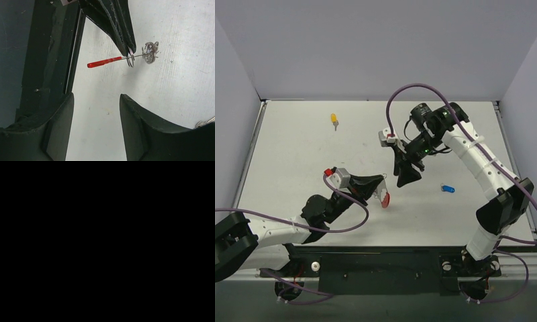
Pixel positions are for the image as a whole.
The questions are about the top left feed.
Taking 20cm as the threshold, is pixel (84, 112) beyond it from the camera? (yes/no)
yes
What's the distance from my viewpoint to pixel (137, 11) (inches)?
In this image, the depth of pixel (137, 11) is roughly 14.7in.
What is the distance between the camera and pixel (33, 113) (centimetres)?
The depth of pixel (33, 113) is 44.4cm.
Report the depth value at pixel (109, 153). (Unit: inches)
In this image, the depth of pixel (109, 153) is roughly 15.8in.
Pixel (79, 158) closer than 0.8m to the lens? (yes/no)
yes
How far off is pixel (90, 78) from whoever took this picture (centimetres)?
The distance between the lens and pixel (90, 78) is 40.6cm.
